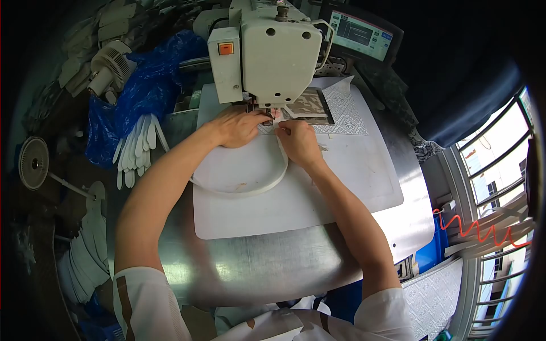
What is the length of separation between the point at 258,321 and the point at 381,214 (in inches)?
15.25

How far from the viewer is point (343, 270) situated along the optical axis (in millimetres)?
313

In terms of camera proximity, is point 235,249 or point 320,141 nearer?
point 235,249

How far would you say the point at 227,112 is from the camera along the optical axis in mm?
355

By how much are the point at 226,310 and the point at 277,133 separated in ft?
1.729

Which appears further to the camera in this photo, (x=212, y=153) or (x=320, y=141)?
(x=320, y=141)

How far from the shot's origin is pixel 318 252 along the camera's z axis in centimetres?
32.3

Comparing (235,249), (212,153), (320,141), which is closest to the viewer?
(235,249)

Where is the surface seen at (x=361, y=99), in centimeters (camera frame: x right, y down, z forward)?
(28.8, -26.2, 48.8)

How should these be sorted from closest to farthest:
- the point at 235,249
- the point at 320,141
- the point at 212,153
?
the point at 235,249
the point at 212,153
the point at 320,141

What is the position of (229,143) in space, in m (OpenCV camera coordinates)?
(-0.094, -0.072, 0.357)

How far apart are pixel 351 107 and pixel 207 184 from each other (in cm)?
45.3

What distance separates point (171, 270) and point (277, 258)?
218 millimetres

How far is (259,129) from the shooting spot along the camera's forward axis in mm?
399

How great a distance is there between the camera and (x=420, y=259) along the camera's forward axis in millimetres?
405

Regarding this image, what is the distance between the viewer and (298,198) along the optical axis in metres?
0.355

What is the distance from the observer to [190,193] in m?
0.331

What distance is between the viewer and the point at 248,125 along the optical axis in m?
0.359

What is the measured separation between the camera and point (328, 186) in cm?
30.5

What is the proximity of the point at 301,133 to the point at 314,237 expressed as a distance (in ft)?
0.672

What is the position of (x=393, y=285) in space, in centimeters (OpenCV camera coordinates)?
(20.6, 18.6, 20.5)

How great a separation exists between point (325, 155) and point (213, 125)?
0.258 meters
